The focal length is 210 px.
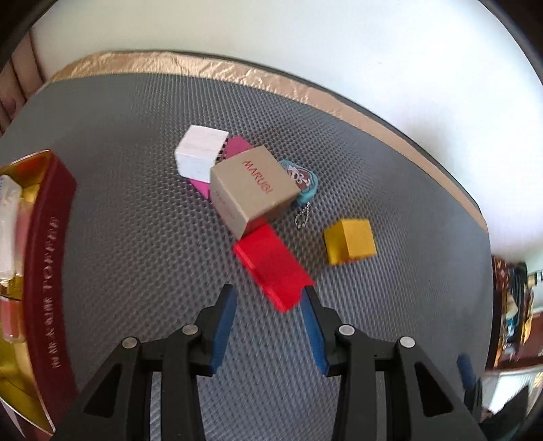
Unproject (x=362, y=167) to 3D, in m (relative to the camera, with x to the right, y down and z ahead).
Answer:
(0.108, -0.076, 0.214)

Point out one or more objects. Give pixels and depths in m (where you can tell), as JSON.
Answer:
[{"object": "grey mesh-covered table", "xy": [136, 221]}, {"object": "white box", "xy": [200, 156], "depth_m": 0.131}, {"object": "flat red rectangular block", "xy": [273, 265], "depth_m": 0.143}, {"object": "yellow cube", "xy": [350, 241], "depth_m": 0.150}]

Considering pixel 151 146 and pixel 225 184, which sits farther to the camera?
pixel 151 146

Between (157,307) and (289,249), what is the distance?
110mm

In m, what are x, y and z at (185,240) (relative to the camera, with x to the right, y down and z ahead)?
(-0.061, 0.005, 0.147)

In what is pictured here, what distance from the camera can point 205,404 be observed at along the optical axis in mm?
111

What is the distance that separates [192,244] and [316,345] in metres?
0.110

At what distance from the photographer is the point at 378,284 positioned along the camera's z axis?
0.178 meters

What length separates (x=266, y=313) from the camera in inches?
5.70

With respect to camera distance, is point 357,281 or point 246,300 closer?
point 246,300

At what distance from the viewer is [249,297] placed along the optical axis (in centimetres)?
14.6

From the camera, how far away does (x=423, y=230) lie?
223 mm

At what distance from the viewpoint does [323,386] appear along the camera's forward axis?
13.7cm

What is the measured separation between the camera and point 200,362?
63 mm

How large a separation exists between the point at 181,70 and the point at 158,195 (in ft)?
0.710

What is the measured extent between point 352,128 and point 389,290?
0.678 feet

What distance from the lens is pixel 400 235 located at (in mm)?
204
